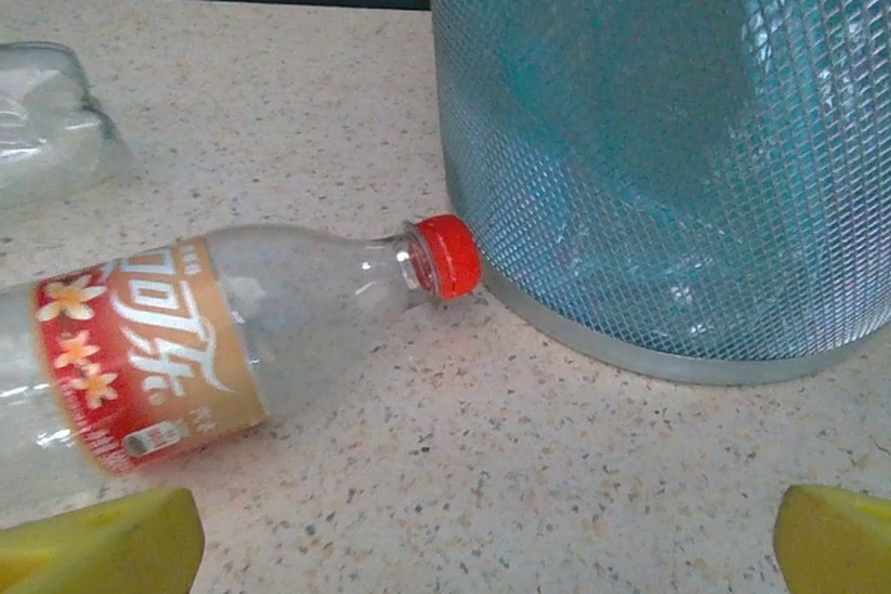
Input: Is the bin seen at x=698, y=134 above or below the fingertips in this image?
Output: In the image, the bin seen at x=698, y=134 is above the fingertips.
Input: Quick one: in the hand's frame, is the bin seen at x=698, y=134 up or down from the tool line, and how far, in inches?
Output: It's 1.7 inches up.
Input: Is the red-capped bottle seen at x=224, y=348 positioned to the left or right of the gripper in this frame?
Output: Left, that's it.
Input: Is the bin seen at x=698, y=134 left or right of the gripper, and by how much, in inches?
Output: 2.3 inches to the right, roughly.
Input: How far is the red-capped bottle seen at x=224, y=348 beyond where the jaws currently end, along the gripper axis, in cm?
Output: It's 6.6 centimeters.
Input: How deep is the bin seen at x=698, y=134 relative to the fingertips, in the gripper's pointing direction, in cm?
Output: Estimated 9.0 centimeters.
